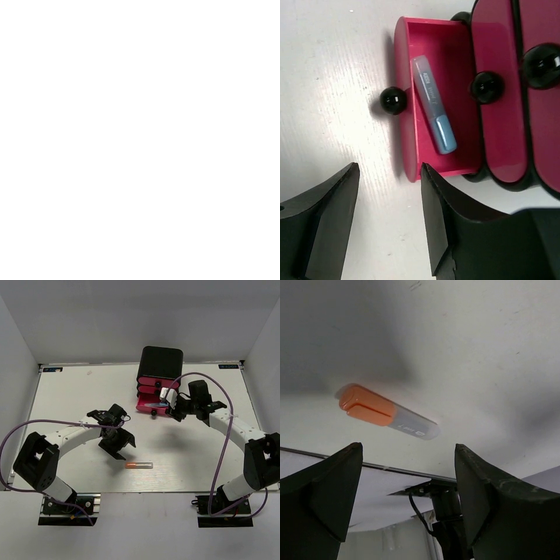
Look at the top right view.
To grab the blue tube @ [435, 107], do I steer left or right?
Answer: right
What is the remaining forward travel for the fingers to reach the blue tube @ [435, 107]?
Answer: 4.7 inches
